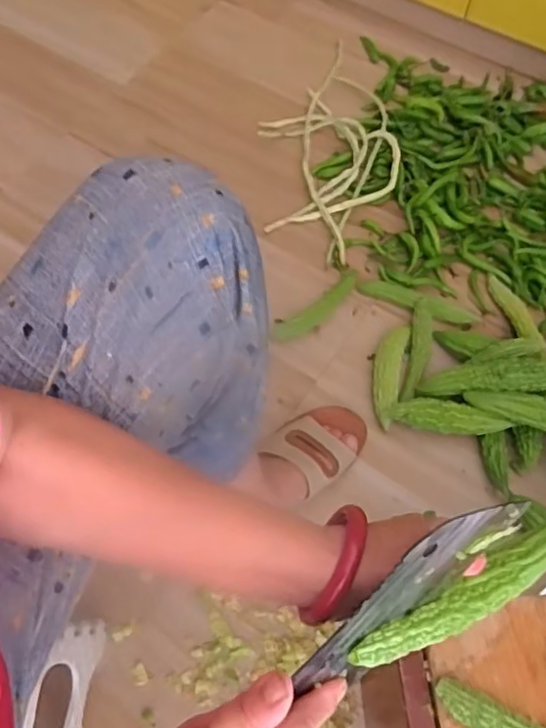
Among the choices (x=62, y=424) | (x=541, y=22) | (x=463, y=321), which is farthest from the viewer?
(x=541, y=22)

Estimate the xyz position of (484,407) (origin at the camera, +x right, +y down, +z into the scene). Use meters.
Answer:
(0.257, 0.055, 0.736)

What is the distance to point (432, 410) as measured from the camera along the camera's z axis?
748 millimetres

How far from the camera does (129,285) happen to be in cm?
35.8

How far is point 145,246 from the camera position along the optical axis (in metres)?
0.358

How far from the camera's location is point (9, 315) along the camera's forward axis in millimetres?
369

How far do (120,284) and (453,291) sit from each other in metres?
0.639

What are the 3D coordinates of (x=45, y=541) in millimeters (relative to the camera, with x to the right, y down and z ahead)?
(-131, 102, 333)

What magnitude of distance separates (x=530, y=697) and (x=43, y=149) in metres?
1.015

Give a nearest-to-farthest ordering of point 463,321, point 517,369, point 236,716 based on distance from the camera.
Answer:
1. point 236,716
2. point 517,369
3. point 463,321

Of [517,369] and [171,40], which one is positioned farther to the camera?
[171,40]

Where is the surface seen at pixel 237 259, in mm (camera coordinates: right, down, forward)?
(-24, -69, 399)

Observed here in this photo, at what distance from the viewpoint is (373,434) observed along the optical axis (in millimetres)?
773

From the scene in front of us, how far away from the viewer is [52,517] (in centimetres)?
32.4

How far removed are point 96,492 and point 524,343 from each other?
612 millimetres

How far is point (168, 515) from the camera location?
12.81 inches

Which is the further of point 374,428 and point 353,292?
point 353,292

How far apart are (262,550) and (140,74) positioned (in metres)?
1.004

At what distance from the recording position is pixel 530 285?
0.860 metres

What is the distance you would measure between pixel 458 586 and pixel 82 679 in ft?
1.431

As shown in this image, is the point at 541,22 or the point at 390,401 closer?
the point at 390,401

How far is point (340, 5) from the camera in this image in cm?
116.8

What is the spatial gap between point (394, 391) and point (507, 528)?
0.456m
